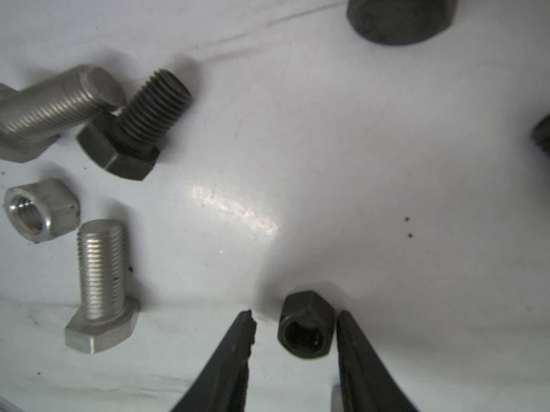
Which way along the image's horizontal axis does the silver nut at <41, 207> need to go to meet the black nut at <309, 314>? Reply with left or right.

Right.

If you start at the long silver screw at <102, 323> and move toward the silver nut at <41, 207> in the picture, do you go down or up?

Up.

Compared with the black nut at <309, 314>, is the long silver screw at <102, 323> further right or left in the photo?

Left.

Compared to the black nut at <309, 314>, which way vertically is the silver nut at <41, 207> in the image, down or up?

Up.

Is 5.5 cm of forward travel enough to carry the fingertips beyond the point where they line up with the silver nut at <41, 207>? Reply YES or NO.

YES.

